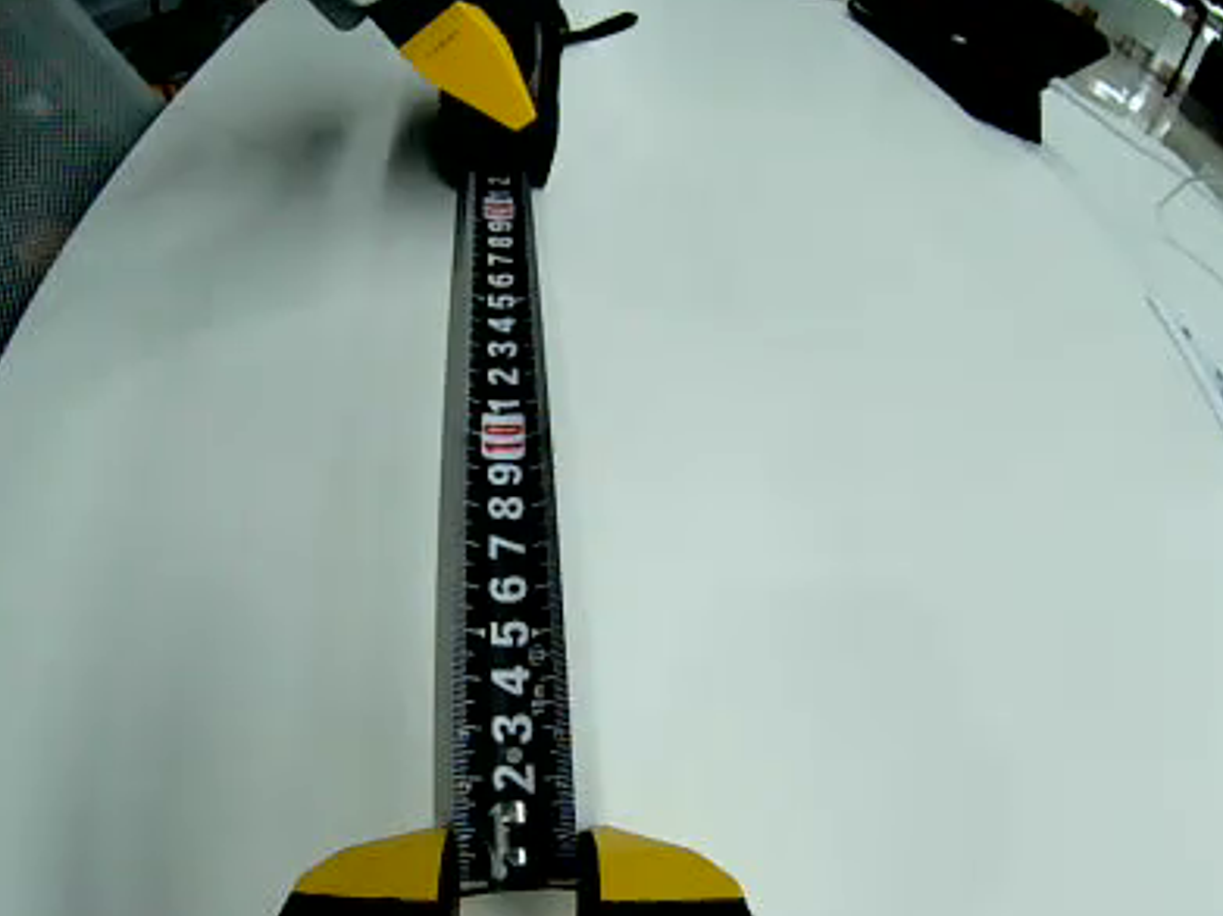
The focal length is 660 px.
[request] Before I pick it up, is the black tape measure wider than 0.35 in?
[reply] yep
